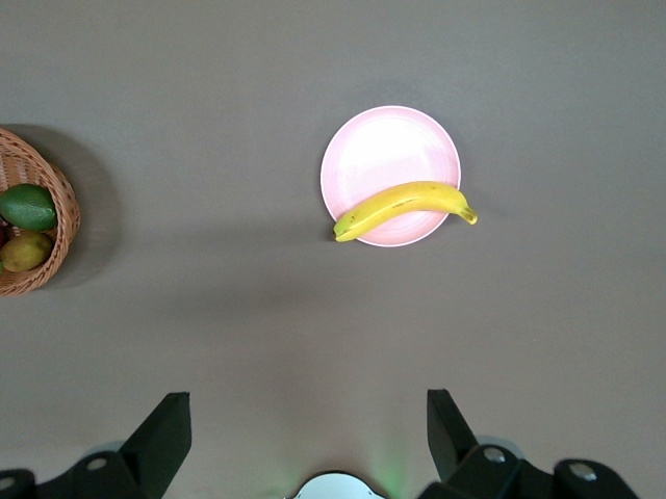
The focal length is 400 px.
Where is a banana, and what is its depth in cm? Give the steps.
Position in the image: (421, 194)
Opposite edges: (341, 216), (465, 199)
Size in pixels = √((465 - 341)² + (216 - 199)²) = 125 px
True size ≈ 16.9 cm
Distance from the camera = focal length × true size / size in pixels = 400 × 16.9 / 125 = 54.1 cm
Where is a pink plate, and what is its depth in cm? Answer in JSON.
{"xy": [389, 146], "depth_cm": 57.6}
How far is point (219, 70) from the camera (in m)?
0.565
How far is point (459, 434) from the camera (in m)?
0.116
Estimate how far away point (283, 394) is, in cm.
67.5
